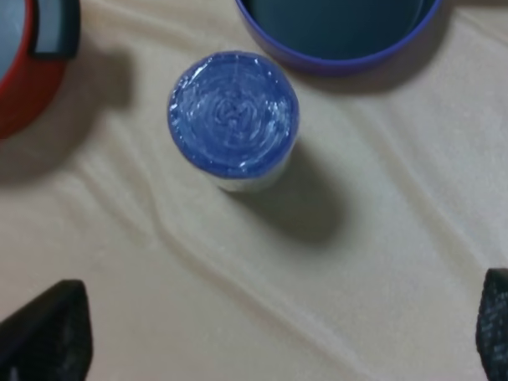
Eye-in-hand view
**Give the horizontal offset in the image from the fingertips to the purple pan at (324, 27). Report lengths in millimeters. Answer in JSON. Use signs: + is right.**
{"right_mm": 37}

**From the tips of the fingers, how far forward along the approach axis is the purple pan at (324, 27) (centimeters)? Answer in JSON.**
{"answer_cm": 26.9}

